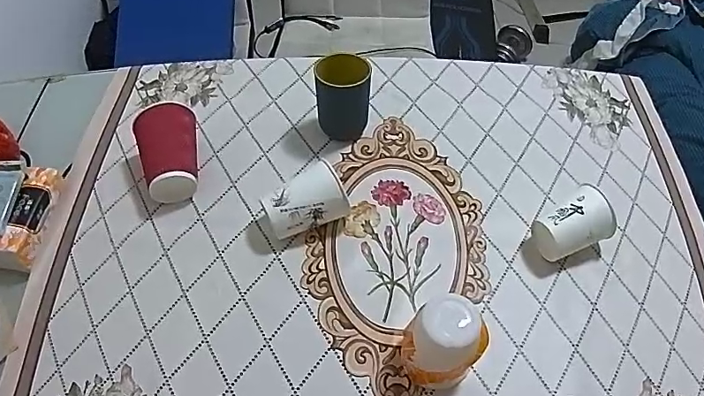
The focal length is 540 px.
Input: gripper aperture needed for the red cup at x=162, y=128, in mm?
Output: 72
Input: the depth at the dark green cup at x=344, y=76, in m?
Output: 0.680
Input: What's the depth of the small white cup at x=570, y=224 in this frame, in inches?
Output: 22.4
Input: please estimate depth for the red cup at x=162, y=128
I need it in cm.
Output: 65.2
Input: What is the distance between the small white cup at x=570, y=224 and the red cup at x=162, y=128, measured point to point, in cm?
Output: 50.5
